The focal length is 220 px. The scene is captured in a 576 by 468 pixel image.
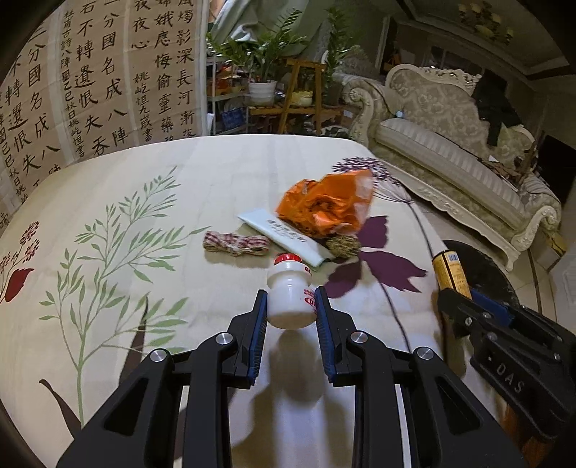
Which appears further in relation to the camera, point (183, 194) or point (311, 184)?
point (183, 194)

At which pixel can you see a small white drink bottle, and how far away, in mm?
(290, 297), 105 mm

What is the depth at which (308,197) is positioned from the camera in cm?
18.6

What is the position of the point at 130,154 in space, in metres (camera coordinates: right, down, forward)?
(-0.293, -0.160, 0.303)

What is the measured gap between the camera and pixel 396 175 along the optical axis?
1394mm

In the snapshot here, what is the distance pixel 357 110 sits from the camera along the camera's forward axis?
1.353 meters

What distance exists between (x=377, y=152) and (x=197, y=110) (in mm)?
1197

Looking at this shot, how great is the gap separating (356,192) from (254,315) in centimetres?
12.4

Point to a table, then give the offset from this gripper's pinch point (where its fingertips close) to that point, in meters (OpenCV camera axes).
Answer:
(202, 151), offset (-0.139, -0.176, 0.176)

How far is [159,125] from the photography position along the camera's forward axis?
704 mm

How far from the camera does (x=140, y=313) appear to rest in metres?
0.132

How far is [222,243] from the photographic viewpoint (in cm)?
17.3

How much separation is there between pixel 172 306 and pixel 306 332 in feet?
0.323

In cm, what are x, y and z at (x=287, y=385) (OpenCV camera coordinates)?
(-0.2, 8.8, 11.5)

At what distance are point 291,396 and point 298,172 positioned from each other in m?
0.252

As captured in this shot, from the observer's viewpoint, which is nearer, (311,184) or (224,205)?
(311,184)

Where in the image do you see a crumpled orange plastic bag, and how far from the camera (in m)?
(326, 205), 0.178 m

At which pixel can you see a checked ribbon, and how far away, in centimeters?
(236, 243), 17.3 centimeters

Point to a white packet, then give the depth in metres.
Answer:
[288,238], 0.179 metres

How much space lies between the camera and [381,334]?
14.1 cm

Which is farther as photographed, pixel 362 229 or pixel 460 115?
pixel 460 115

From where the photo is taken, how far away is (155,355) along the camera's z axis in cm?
6.1
